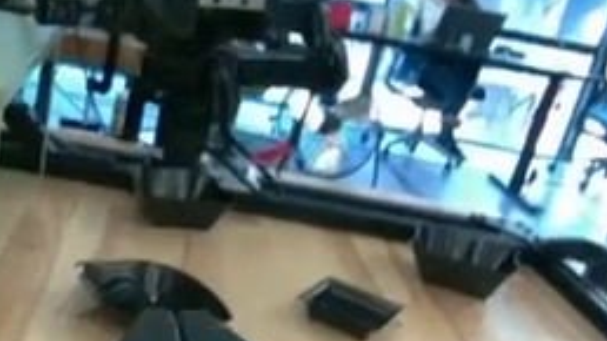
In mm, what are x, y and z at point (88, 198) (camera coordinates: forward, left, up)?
(691, 200, -26)

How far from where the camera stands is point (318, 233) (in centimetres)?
76.0

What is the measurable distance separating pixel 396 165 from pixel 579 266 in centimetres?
396.9

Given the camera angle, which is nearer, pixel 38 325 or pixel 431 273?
pixel 38 325

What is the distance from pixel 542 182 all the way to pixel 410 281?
4.271m

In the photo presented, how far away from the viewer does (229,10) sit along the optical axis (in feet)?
1.951

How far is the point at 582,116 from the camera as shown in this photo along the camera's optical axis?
182.37 inches

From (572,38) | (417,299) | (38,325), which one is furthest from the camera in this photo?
(572,38)

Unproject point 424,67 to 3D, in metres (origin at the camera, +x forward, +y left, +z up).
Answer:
(4.552, -0.634, 0.566)

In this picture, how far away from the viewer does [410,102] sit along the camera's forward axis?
15.108 ft

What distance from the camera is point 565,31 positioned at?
4.422 metres

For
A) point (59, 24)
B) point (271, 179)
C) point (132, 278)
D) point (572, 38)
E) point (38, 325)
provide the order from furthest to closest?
point (572, 38) > point (271, 179) > point (59, 24) > point (132, 278) > point (38, 325)

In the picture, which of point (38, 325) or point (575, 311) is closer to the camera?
point (38, 325)

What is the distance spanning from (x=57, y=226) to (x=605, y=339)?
1.499 ft

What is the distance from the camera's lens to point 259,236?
2.353ft

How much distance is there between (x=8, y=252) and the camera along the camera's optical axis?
538 mm

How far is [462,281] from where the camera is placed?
0.700m

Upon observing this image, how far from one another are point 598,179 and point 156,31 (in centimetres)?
457.3

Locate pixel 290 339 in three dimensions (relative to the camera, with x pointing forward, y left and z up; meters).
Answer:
(0.530, 0.010, -0.116)

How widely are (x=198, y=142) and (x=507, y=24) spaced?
12.757ft

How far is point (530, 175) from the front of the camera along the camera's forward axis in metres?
4.773

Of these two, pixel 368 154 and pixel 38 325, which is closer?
pixel 38 325

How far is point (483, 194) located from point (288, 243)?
4004mm
